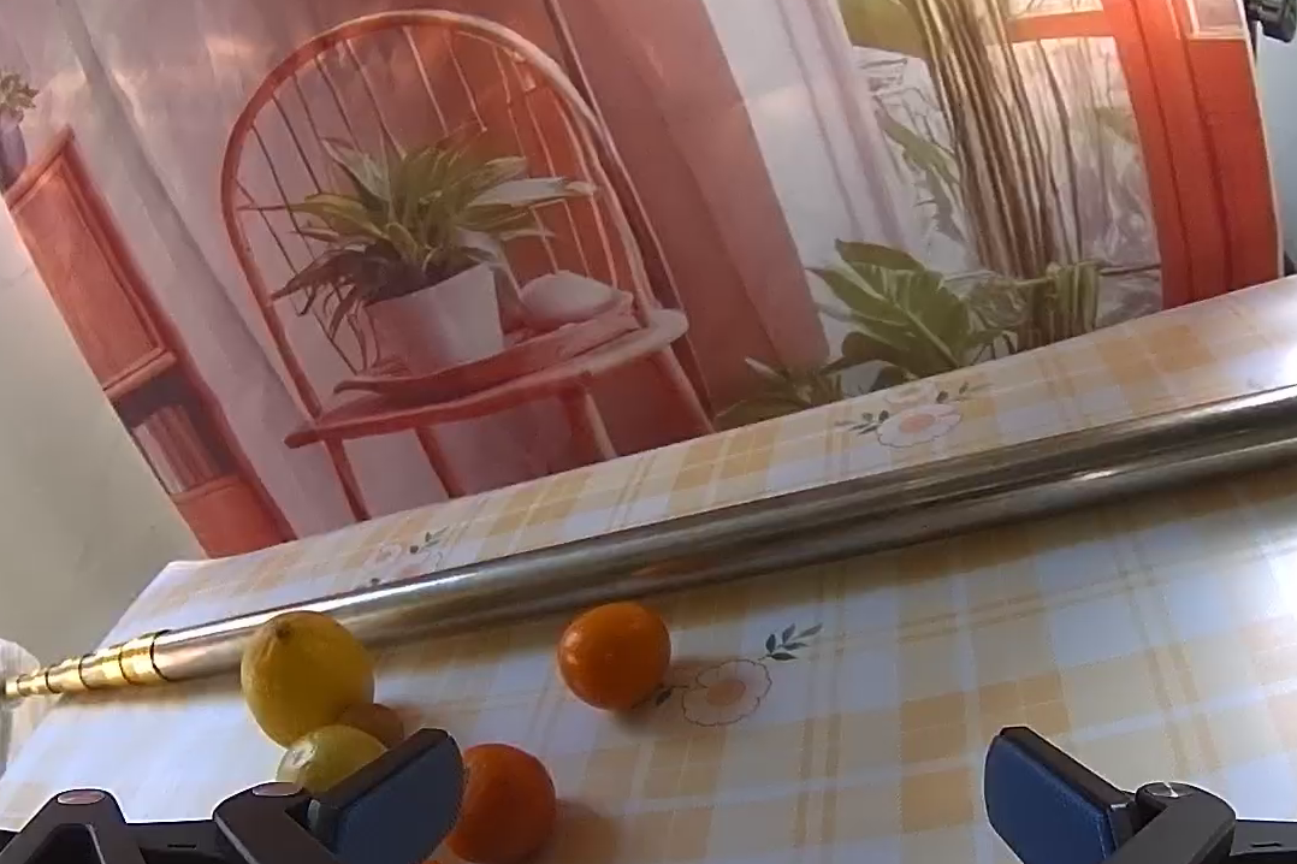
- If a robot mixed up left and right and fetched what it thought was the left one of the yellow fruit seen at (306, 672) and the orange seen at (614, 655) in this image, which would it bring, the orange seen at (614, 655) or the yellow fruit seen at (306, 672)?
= the orange
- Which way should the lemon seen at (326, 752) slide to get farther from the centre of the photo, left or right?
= left
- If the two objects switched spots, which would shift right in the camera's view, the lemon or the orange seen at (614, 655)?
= the lemon
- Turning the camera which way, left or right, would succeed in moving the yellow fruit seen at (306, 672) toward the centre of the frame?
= left
